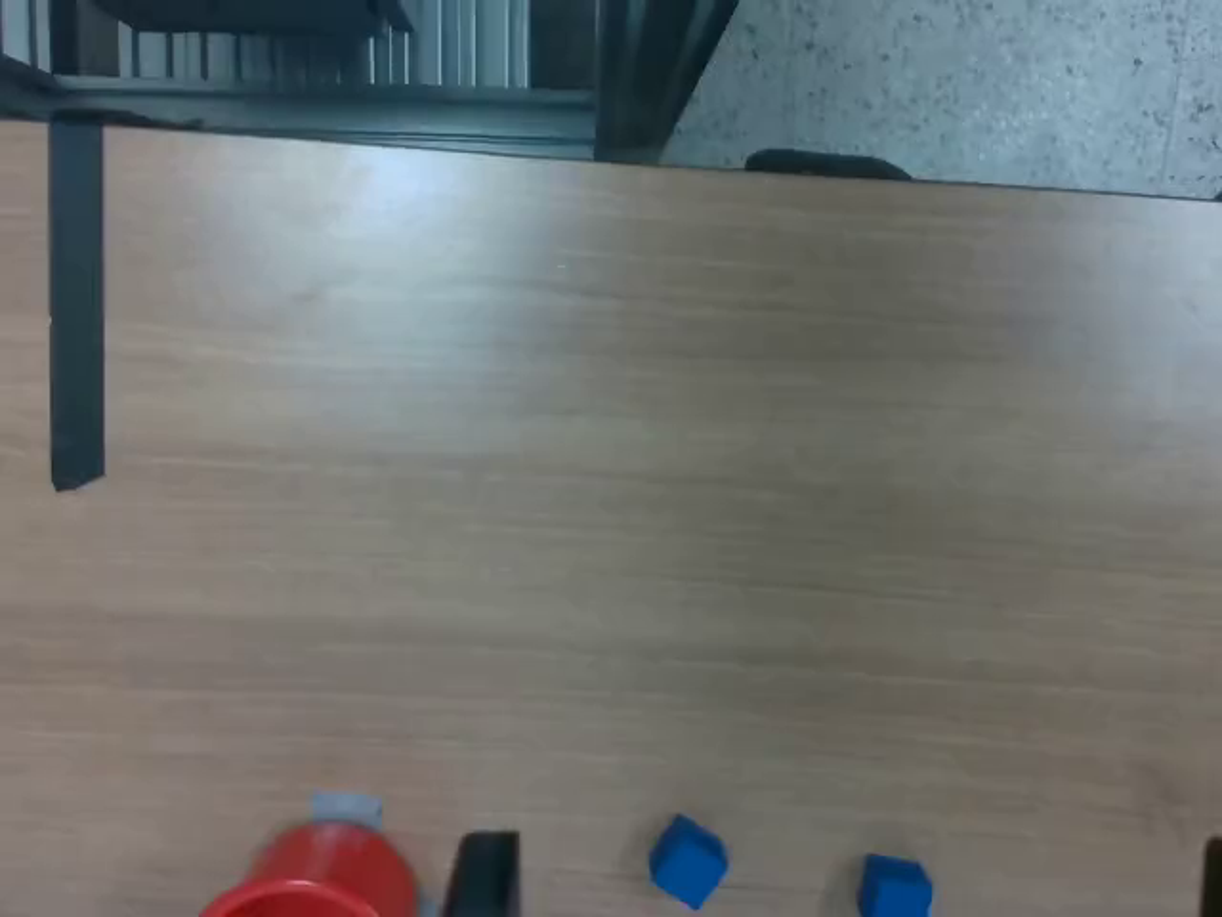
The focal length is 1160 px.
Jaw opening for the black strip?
The real-world width of the black strip is close to 0.023 m.
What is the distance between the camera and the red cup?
Seen from the camera, the red cup lies at a depth of 0.469 m.
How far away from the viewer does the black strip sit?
The scene depth at the black strip is 0.506 m.
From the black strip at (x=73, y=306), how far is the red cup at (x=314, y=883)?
Straight-line distance, the black strip to the red cup: 0.263 m.
